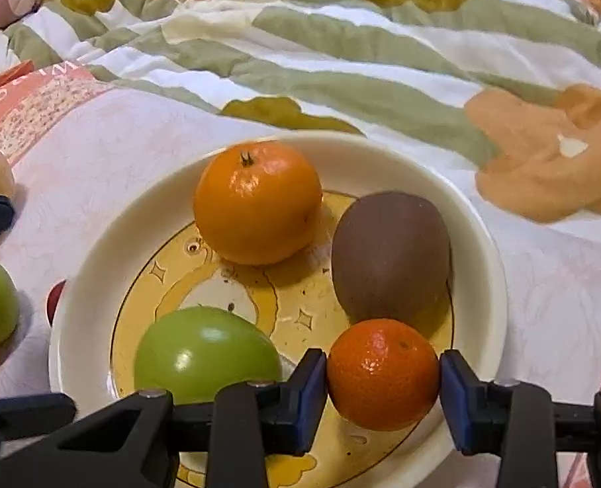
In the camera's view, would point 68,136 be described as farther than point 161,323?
Yes

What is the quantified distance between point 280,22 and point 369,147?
63.7cm

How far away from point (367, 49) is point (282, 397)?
68.4cm

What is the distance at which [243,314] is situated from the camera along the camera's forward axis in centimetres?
22.9

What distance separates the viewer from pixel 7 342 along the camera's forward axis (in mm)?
257

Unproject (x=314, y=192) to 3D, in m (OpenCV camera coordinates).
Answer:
(0.006, -0.023, 0.223)

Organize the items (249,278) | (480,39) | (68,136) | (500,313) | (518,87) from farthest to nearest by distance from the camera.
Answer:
(480,39), (518,87), (68,136), (249,278), (500,313)

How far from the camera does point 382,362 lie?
0.425 ft

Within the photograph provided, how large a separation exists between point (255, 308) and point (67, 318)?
0.092 m

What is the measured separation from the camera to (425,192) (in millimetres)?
221

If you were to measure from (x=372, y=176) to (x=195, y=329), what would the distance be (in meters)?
0.122

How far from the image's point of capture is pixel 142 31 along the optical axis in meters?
0.954

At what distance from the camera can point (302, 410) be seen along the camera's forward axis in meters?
0.103

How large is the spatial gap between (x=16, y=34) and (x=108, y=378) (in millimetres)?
1097

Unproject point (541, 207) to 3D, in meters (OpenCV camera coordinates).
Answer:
(0.247, -0.039, 0.467)

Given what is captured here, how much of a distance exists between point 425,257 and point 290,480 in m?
0.102

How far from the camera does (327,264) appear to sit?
0.773 feet

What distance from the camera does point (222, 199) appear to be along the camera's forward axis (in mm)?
222

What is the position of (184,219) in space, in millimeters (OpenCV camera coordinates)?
(-64, -13, 270)

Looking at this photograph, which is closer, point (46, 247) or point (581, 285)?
point (581, 285)

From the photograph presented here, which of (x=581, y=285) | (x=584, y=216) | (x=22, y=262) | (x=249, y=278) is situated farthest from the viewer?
(x=584, y=216)

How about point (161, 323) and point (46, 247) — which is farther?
point (46, 247)

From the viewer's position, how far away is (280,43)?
0.772 m
